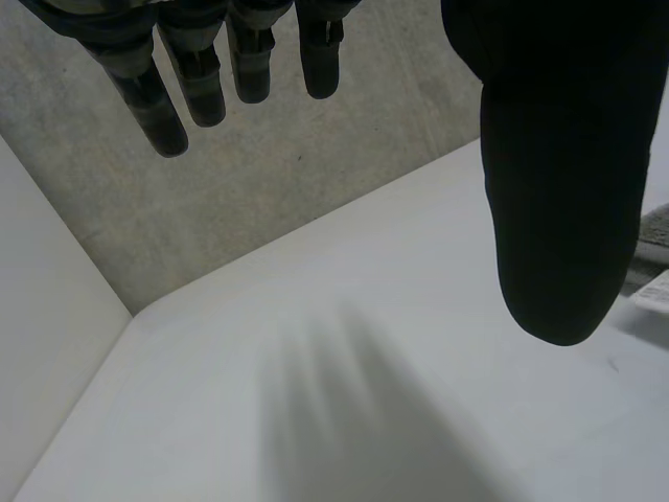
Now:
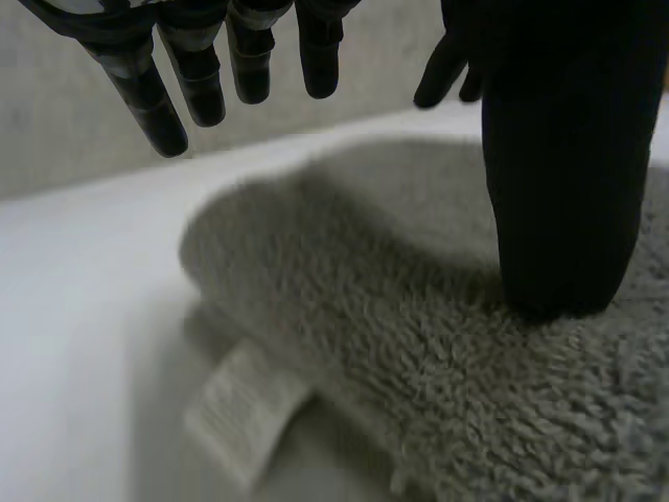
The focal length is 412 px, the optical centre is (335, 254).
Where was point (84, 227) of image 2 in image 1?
[377, 232]
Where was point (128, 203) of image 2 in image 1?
[401, 206]
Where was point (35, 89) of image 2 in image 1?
[310, 129]
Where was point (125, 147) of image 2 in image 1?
[377, 161]
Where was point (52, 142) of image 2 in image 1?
[324, 169]
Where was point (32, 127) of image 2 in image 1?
[310, 160]
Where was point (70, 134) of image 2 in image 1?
[336, 159]
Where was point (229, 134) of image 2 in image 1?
[461, 128]
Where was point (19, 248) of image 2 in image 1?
[336, 256]
